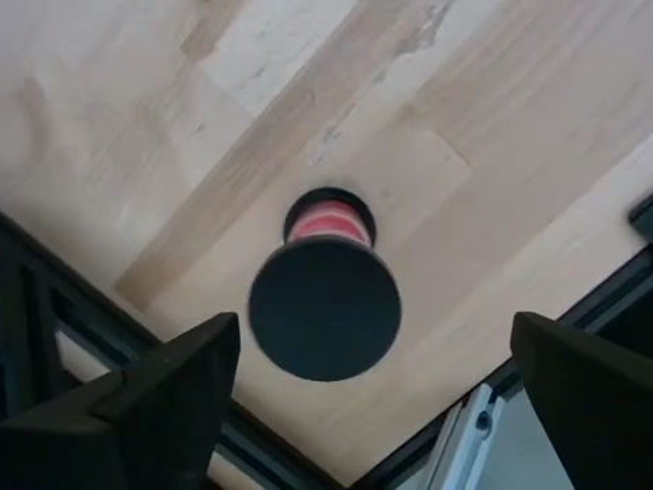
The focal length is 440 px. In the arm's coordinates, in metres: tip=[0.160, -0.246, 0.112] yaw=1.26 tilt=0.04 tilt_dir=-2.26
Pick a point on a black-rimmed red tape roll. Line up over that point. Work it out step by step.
Black-rimmed red tape roll: pixel (324, 305)
Spot straight below the gripper: (369, 293)
Offset right in the picture ~ -0.014 m
Offset up in the picture ~ -0.003 m
Picture right, in the arm's axes = (cos(yaw), sin(yaw)) = (cos(1.26), sin(1.26)) = (0.306, 0.952)
Picture up, in the arm's axes = (-sin(yaw), cos(yaw)) = (-0.952, 0.306)
Move = offset right * picture right + offset up * picture up = -0.014 * (0.306, 0.952) + (-0.003) * (-0.952, 0.306) = (-0.001, -0.014) m
New position = tip + move = (0.160, -0.246) + (-0.001, -0.014) = (0.159, -0.260) m
Length of the move = sqrt((-0.001)**2 + (-0.014)**2) = 0.014 m
Lined up to begin with (within 0.02 m)? 0.014 < 0.02, so yes
